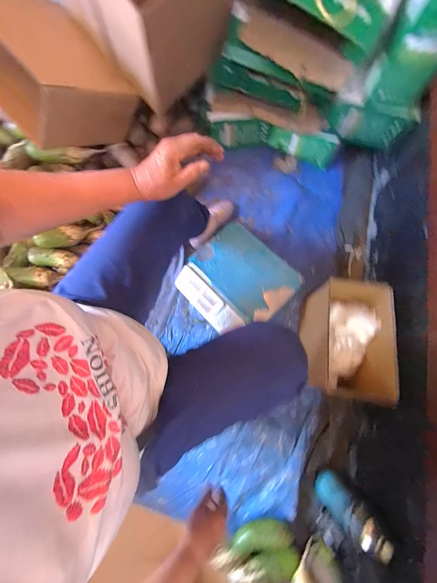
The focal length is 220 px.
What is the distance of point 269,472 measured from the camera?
625 millimetres

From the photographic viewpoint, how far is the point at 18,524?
0.147 meters

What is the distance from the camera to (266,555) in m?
0.546

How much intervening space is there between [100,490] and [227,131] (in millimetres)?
1083

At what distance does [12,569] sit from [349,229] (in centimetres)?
104.6

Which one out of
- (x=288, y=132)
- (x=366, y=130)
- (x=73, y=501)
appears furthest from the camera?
(x=288, y=132)

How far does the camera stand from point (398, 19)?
1.705 feet

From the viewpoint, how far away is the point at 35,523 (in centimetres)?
15.6

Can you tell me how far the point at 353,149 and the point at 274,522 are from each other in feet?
4.003

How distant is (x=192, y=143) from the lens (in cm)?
30.2

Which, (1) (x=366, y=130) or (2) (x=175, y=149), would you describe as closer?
(2) (x=175, y=149)

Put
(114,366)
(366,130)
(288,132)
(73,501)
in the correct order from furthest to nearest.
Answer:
(288,132), (366,130), (114,366), (73,501)

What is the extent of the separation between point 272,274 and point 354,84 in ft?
1.954

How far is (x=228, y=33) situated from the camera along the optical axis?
0.632 meters

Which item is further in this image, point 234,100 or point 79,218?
point 234,100

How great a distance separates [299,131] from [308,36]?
0.260 m

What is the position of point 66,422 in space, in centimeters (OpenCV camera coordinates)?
(-14.1, 12.1, 20.2)

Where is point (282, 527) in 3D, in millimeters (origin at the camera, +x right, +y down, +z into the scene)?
(162, 605, 565)

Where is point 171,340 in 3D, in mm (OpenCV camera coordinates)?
(-166, 168, 762)

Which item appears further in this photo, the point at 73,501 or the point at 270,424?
the point at 270,424

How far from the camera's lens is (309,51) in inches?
25.00

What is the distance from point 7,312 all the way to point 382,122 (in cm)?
102.9

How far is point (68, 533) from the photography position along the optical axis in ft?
0.571
